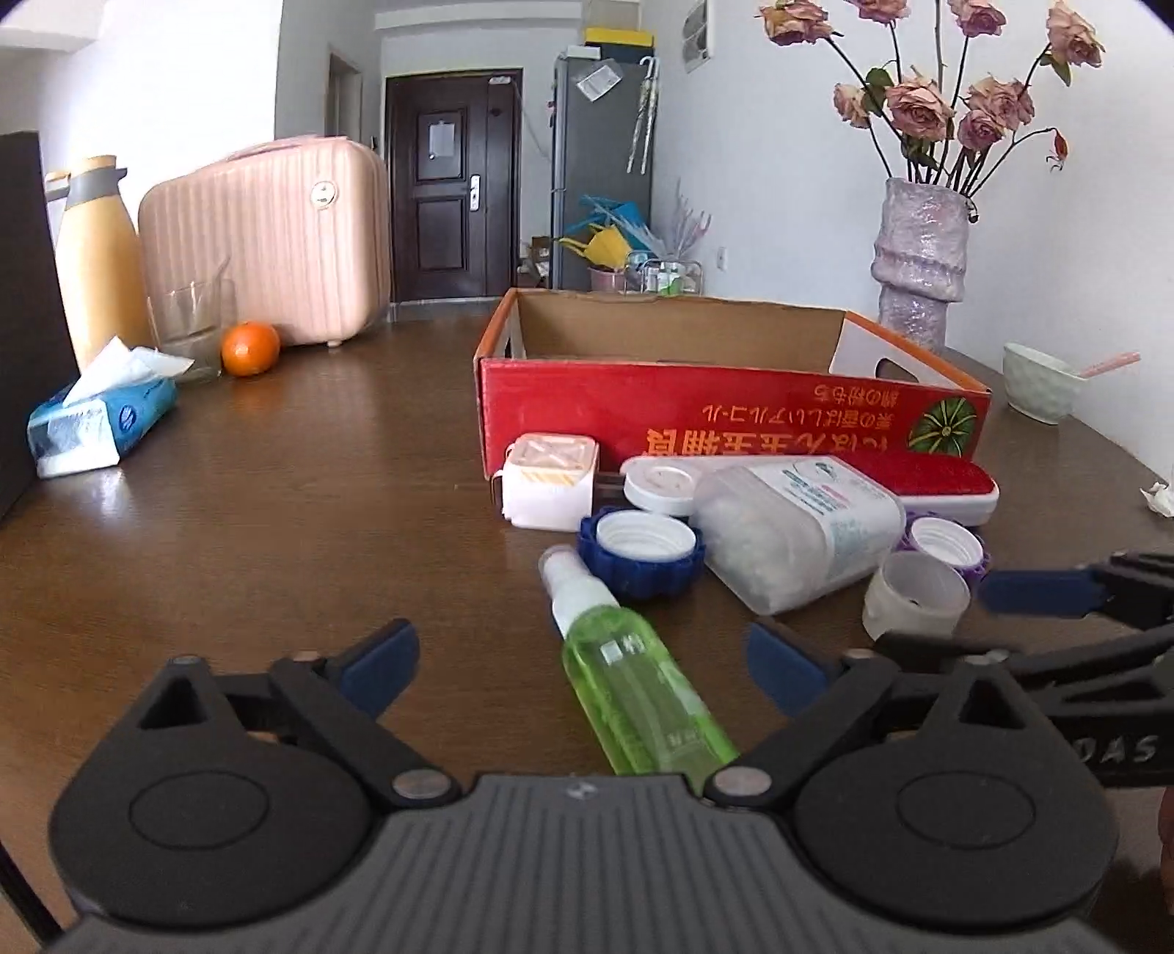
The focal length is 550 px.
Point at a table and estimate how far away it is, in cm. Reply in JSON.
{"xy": [294, 470], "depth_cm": 30.9}
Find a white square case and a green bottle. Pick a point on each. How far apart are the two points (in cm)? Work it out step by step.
White square case: at (551, 481), depth ≈ 25.2 cm
Green bottle: at (632, 683), depth ≈ 14.8 cm
Gap in the image plane ≈ 6.5 cm
Depth gap = 25.2 − 14.8 = 10.4 cm
Total distance = √(gap in the image plane² + depth gap²) = √(6.5² + 10.4²) = 12.3 cm
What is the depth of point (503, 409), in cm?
28.0
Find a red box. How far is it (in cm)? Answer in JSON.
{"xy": [734, 412], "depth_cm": 28.7}
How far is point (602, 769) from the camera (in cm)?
15.3
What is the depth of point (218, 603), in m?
0.203
